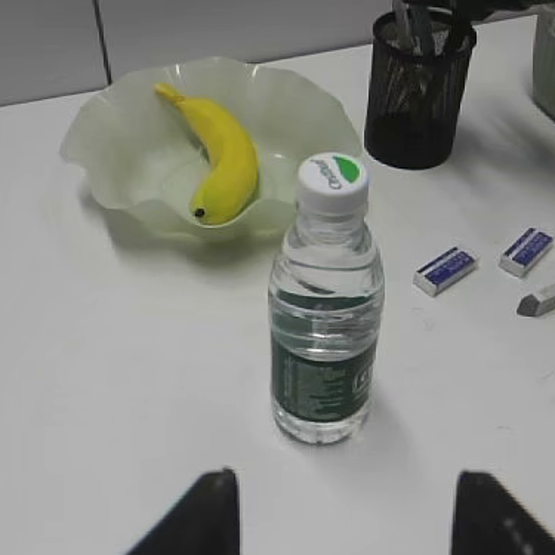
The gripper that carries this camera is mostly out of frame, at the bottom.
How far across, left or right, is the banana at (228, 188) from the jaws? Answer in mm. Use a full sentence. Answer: The left/right gap between the gripper fingers and the banana at (228, 188) measures 75 mm left.
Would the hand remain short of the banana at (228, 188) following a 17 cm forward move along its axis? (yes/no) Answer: Yes
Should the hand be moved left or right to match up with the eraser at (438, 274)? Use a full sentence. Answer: To grasp the eraser at (438, 274), the jaws have to slide right.
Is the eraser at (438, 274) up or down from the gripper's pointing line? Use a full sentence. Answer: To aim directly at the eraser at (438, 274), the end effector must shift, in its own frame, down.
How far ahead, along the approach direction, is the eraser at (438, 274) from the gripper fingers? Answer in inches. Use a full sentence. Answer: In the gripper's forward direction, the gap from the tips to the eraser at (438, 274) measures 15.4 in.
